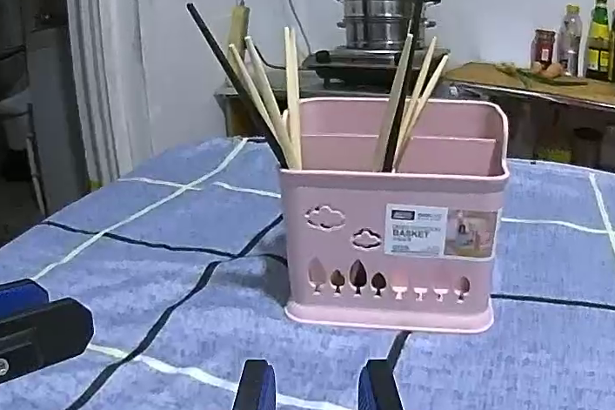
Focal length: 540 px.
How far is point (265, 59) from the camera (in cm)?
164.8
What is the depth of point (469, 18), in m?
1.546
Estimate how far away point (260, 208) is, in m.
0.562
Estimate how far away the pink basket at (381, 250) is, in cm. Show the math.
Actual span ≈ 13.6 cm
Edge pixels: (283, 211), (498, 217)
Apparent span = √((498 - 283)² + (217 - 211)²) = 215 px
Depth = focal length × actual span / apparent span = 540 × 13.6 / 215 = 34.2 cm
